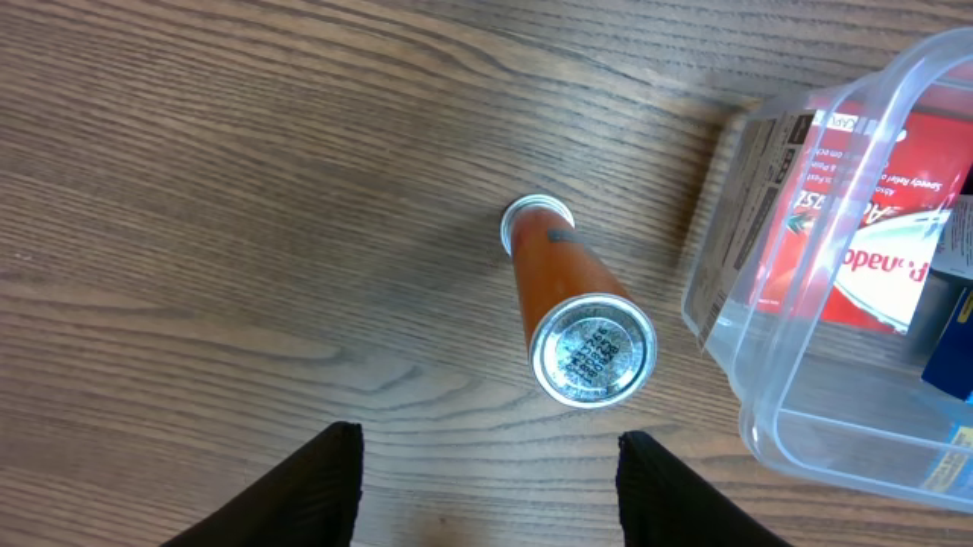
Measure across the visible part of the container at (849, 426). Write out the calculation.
Real size ≈ 12.8 cm
Edge pixels: (827, 88), (827, 482)
Size in pixels = 482 - 88 = 394 px
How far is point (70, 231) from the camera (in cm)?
23.7
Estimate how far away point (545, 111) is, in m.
0.219
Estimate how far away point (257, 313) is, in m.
0.248
